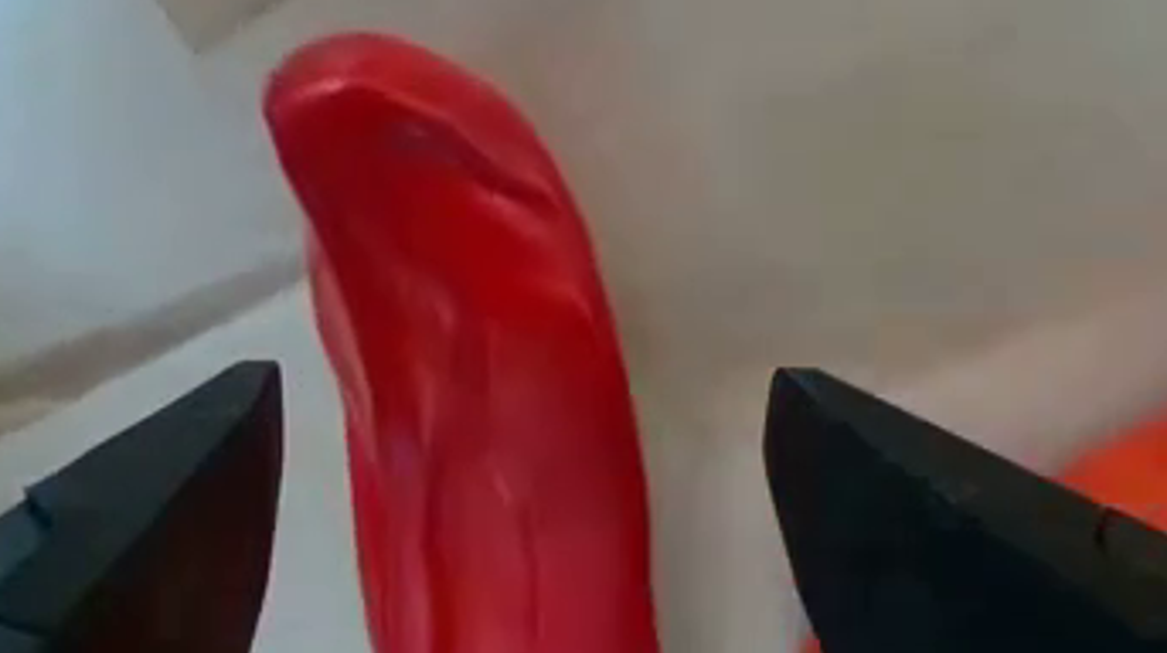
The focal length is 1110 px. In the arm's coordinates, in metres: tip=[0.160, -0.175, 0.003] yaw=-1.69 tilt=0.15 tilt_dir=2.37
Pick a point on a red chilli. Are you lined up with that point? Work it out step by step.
Red chilli: pixel (471, 423)
Where the gripper would land: (548, 415)
Offset right in the image ≈ -0.008 m
Offset up in the image ≈ -0.001 m
Image right, in the arm's axes = (cos(yaw), sin(yaw)) = (cos(-1.69), sin(-1.69)) = (-0.119, -0.993)
Image up, in the arm's axes = (-sin(yaw), cos(yaw)) = (0.993, -0.119)
Move = offset right · image right + offset up · image up = -0.008 · (-0.119, -0.993) + (-0.001) · (0.993, -0.119) = (0.000, 0.008) m
Goal = tip + move = (0.160, -0.175) + (0.000, 0.008) = (0.160, -0.167) m
Length of the move = √(0.000² + 0.008²) = 0.008 m
Lined up (within 0.02 m)? 0.008 < 0.02, so yes
